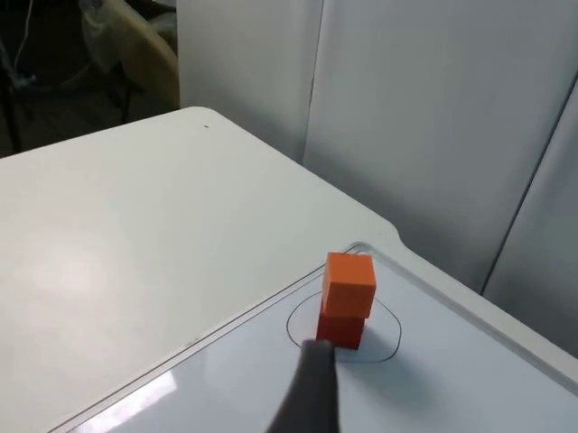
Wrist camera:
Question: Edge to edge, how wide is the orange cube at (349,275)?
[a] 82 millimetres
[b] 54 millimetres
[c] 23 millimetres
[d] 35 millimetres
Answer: [b] 54 millimetres

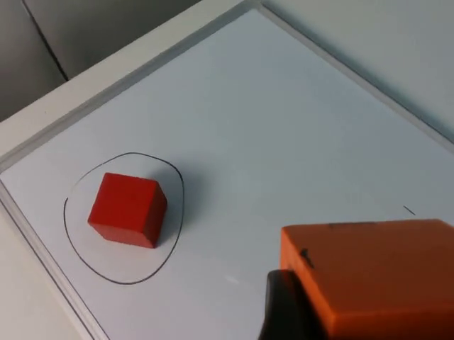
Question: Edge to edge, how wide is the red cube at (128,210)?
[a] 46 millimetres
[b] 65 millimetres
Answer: [b] 65 millimetres

